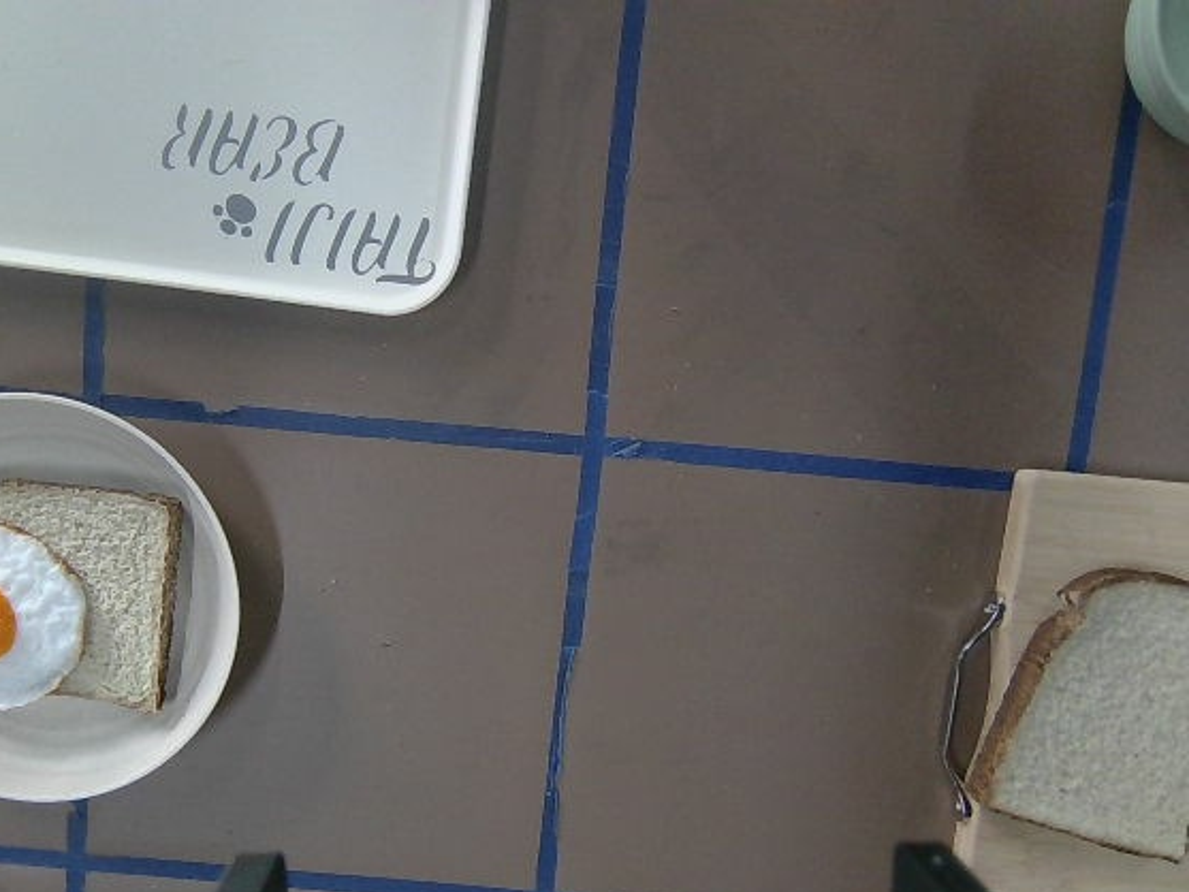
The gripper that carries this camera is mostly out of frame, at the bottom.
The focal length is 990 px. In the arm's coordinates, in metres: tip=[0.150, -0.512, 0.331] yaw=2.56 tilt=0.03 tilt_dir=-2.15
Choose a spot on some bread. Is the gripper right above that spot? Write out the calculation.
Bread: pixel (1083, 756)
Spot straight below the gripper: (536, 576)
Offset right in the picture ≈ 0.261 m
Offset up in the picture ≈ -0.091 m
Picture right, in the arm's axes = (cos(yaw), sin(yaw)) = (cos(2.56), sin(2.56)) = (-0.836, 0.549)
Picture up, in the arm's axes = (-sin(yaw), cos(yaw)) = (-0.549, -0.836)
Move = offset right × picture right + offset up × picture up = 0.261 × (-0.836, 0.549) + (-0.091) × (-0.549, -0.836) = (-0.168, 0.219) m
New position = tip + move = (0.150, -0.512) + (-0.168, 0.219) = (-0.018, -0.293) m
Length of the move = √((-0.168)² + 0.219²) = 0.276 m
Lined up (within 0.02 m)? 0.276 ≥ 0.02, so no
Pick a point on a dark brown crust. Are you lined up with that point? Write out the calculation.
Dark brown crust: pixel (1083, 587)
Spot straight below the gripper: (536, 576)
Offset right in the picture ≈ 0.260 m
Offset up in the picture ≈ -0.009 m
Picture right, in the arm's axes = (cos(yaw), sin(yaw)) = (cos(2.56), sin(2.56)) = (-0.836, 0.549)
Picture up, in the arm's axes = (-sin(yaw), cos(yaw)) = (-0.549, -0.836)
Move = offset right × picture right + offset up × picture up = 0.260 × (-0.836, 0.549) + (-0.009) × (-0.549, -0.836) = (-0.212, 0.150) m
New position = tip + move = (0.150, -0.512) + (-0.212, 0.150) = (-0.062, -0.362) m
Length of the move = √((-0.212)² + 0.150²) = 0.260 m
Lined up (within 0.02 m)? 0.260 ≥ 0.02, so no
